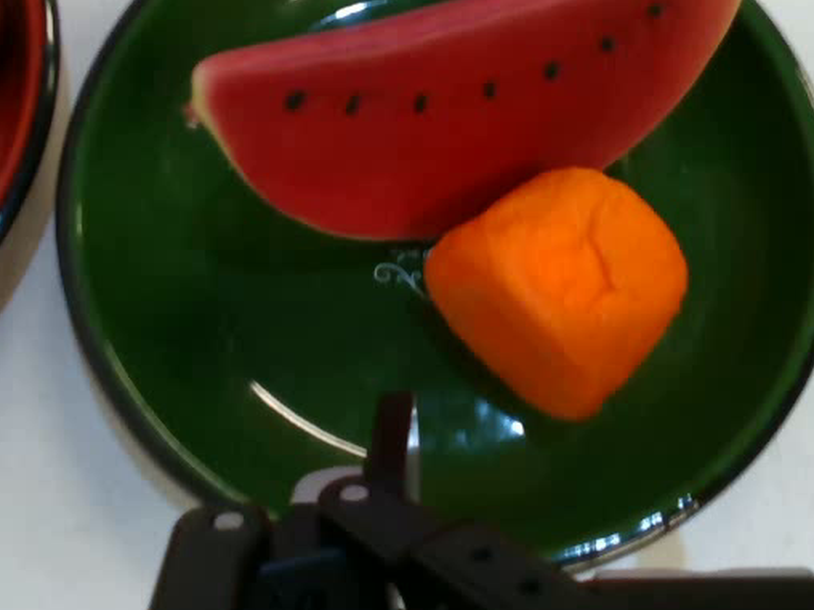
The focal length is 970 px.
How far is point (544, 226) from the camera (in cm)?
24.8
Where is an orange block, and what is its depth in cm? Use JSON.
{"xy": [556, 288], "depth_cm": 24.1}
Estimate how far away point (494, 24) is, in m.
0.242
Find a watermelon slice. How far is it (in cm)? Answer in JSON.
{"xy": [465, 104], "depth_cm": 25.6}
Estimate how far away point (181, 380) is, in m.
0.272
